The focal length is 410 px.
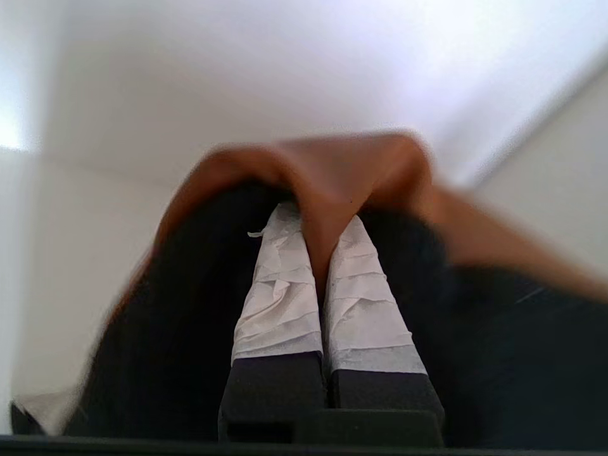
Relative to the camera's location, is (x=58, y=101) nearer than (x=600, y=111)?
Yes

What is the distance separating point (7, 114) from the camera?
0.463 metres

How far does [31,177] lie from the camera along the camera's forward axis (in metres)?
0.468

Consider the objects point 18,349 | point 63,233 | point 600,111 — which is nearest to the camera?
point 18,349

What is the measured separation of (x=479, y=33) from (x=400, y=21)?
0.383 feet

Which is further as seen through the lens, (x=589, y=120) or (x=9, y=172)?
(x=589, y=120)

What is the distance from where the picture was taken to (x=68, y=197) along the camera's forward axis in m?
0.478

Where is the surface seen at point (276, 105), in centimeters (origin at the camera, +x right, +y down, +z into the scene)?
(-3.8, -16.5, 56.0)

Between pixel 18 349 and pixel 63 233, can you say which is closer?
pixel 18 349

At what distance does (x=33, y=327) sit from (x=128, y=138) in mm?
279

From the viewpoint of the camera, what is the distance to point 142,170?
575 millimetres

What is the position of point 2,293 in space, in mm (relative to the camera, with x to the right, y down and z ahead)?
(-276, 60, 359)

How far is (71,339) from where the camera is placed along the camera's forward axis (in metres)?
0.364

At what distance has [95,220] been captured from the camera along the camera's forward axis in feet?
1.561

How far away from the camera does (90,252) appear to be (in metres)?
0.440

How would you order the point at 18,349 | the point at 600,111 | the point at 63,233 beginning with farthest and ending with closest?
the point at 600,111, the point at 63,233, the point at 18,349

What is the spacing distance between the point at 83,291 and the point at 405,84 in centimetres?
48.4

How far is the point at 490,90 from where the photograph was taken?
2.088 feet

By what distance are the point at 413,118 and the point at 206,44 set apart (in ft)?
1.074

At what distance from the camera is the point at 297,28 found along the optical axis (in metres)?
0.488

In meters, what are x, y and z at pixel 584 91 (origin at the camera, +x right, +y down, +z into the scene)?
(0.434, -0.211, 0.679)

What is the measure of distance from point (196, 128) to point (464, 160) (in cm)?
46.1

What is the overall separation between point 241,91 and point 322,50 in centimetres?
11.2
